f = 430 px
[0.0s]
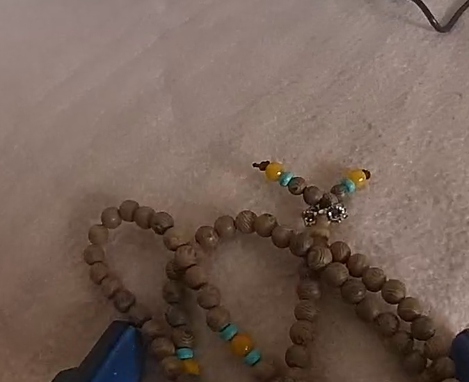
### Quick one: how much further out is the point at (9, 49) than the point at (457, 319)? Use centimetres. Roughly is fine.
11 cm

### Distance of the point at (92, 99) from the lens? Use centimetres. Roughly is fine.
18 cm

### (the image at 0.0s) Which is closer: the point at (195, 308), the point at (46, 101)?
the point at (195, 308)

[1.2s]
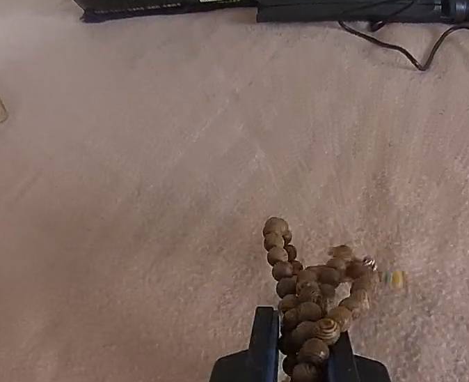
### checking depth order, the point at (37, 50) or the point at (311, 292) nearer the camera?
the point at (311, 292)

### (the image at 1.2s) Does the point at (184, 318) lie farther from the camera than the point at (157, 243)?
no

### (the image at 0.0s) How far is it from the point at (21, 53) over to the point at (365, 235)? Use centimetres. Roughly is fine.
20 cm

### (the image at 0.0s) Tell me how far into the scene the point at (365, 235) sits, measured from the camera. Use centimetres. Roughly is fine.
13 cm

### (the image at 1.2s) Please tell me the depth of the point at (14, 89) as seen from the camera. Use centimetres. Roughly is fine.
37 cm

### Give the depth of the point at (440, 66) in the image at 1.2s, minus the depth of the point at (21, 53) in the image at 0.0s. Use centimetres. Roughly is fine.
8 cm

